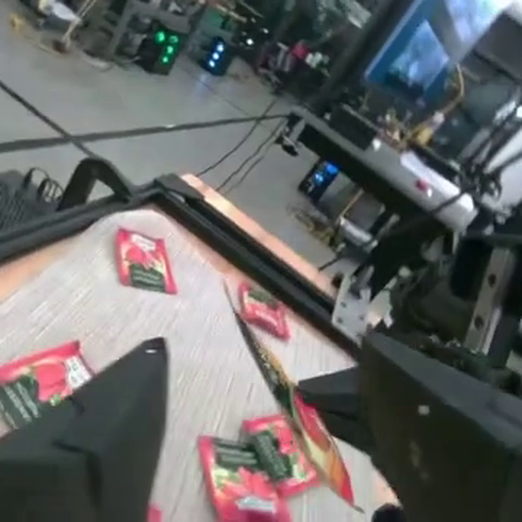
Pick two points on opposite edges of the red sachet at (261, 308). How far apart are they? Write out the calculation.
Physical span ≈ 6.6 cm
Edges: (238, 297), (286, 321)
Span in the image = sqrt((286 - 238)^2 + (321 - 297)^2) = 54 px
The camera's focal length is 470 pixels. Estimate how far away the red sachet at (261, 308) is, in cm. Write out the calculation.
Distance = focal length * physical span / span in the image = 470 * 6.6 / 54 = 57.4 cm
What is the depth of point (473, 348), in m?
0.209
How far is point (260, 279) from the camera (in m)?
0.608
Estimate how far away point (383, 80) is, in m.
1.044
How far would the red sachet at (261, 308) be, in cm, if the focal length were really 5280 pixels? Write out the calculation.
Distance = focal length * physical span / span in the image = 5280 * 6.6 / 54 = 645.3 cm
